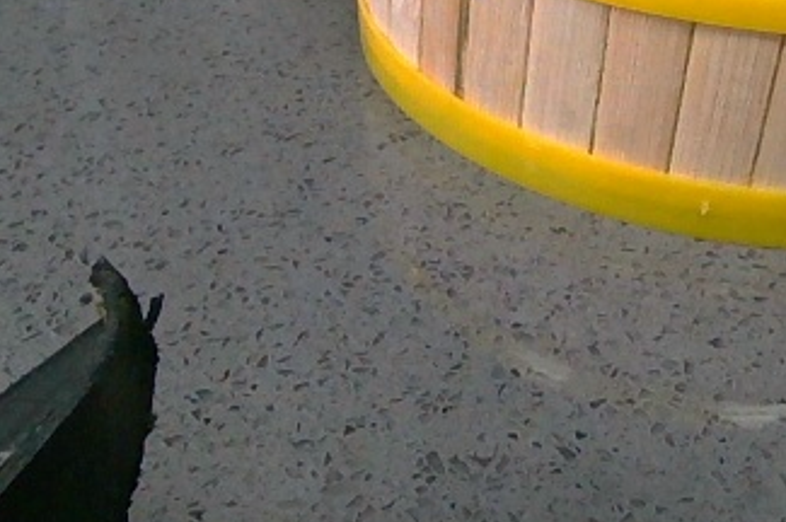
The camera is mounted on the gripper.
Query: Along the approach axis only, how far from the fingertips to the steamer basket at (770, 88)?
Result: 0.100 metres
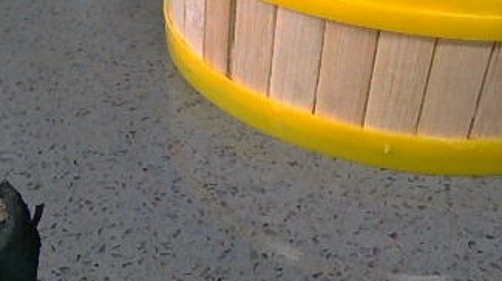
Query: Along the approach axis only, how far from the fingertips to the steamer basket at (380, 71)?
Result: 0.101 metres
